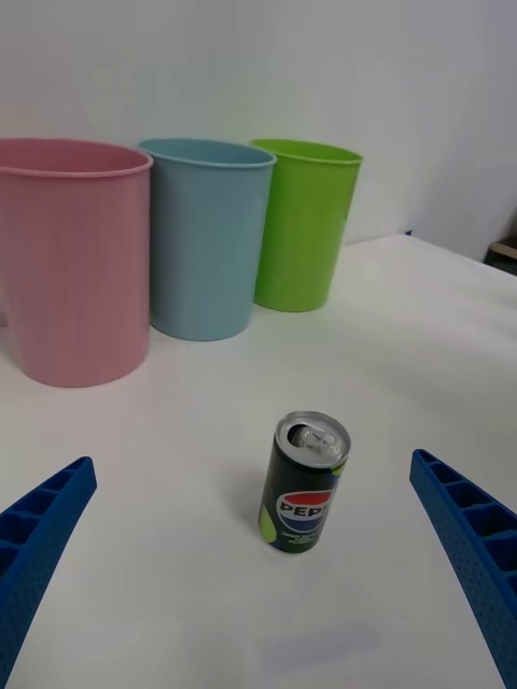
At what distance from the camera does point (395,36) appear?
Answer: 710mm
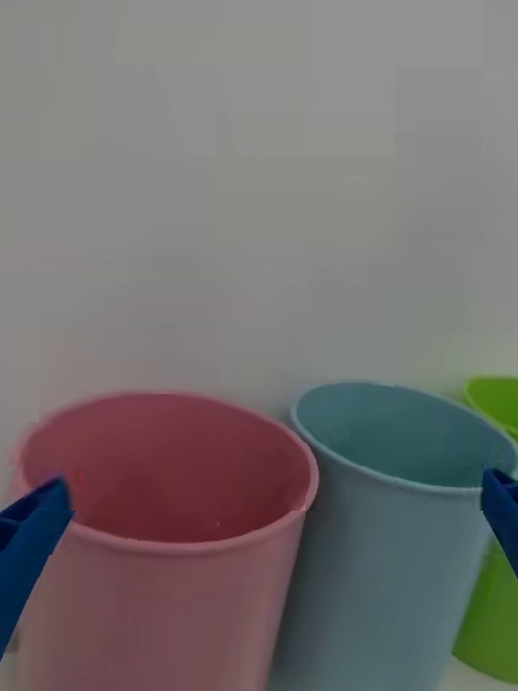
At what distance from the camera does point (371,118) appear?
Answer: 396mm
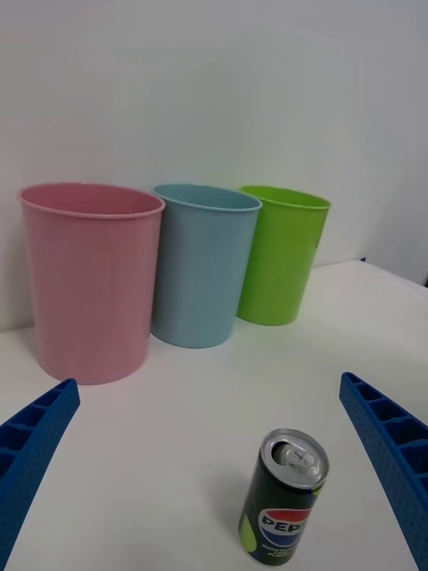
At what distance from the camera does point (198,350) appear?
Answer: 543mm
